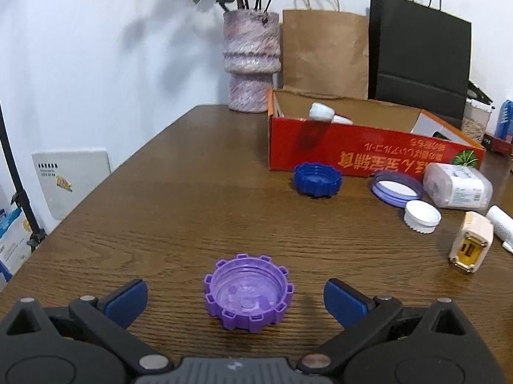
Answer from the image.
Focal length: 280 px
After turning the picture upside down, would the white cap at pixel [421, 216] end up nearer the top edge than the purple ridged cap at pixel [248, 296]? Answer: no
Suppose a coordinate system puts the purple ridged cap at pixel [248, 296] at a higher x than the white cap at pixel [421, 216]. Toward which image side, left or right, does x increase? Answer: left
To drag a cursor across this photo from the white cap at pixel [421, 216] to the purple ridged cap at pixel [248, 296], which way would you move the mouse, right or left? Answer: left
